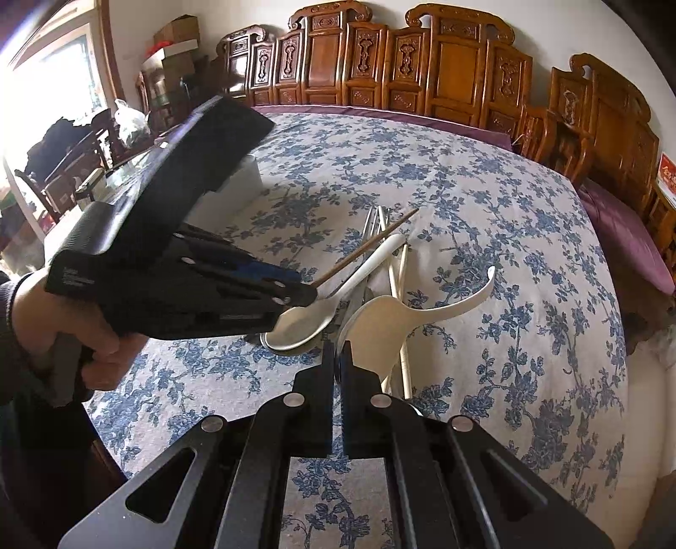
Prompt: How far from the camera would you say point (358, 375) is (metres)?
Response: Its depth is about 0.095 metres.

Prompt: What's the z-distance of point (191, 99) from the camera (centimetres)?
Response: 126.7 centimetres, roughly.

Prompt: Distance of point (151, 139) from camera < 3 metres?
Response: Yes.

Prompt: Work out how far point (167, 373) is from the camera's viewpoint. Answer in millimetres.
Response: It's 183 millimetres away.

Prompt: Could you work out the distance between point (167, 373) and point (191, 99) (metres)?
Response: The distance is about 1.959 metres.

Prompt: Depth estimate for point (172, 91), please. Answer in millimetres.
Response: I'd say 1205 millimetres.

